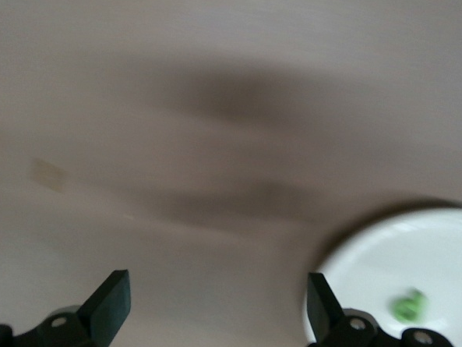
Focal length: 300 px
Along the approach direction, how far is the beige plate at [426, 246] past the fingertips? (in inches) 3.2
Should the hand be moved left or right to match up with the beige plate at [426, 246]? right
